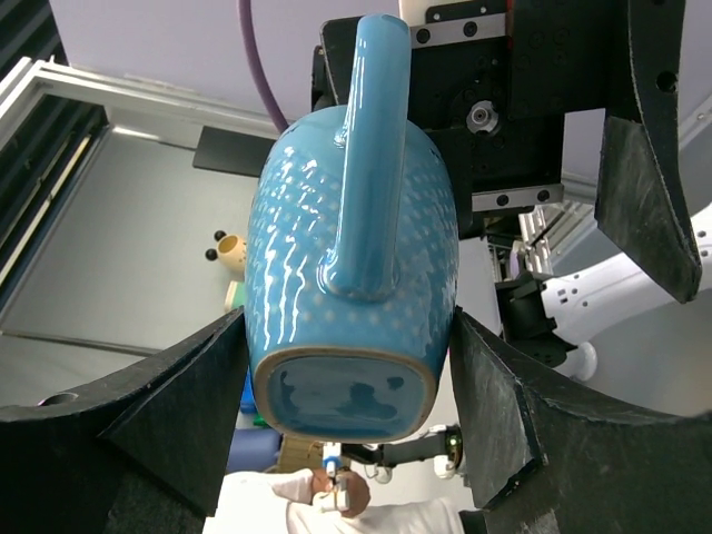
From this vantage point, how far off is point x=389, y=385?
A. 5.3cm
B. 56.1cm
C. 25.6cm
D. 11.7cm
D.

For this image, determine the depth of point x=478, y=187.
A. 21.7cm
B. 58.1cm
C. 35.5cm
A.

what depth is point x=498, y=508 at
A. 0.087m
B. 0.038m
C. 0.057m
A.

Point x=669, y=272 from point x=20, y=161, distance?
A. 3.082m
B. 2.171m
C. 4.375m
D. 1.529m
A.

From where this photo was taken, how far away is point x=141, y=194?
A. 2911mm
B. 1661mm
A.

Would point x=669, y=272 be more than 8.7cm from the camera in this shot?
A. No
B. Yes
B.

